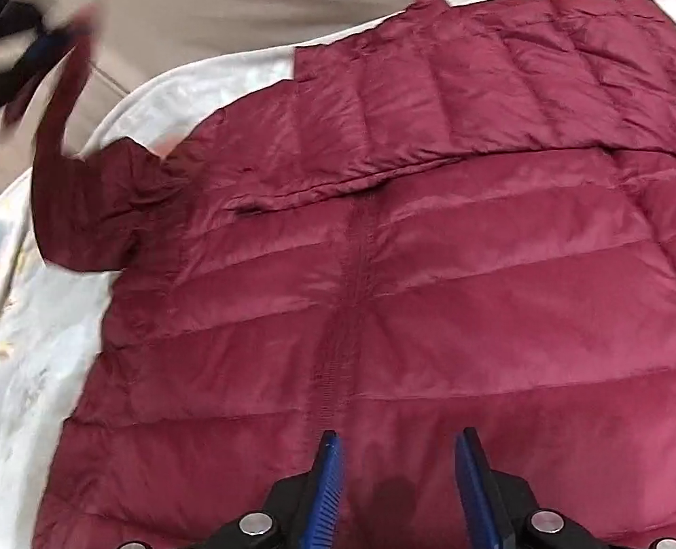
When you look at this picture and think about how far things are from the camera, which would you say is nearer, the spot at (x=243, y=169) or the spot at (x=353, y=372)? spot at (x=353, y=372)
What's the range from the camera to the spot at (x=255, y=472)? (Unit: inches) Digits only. 7.0
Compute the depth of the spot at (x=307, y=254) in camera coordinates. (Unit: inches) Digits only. 11.0
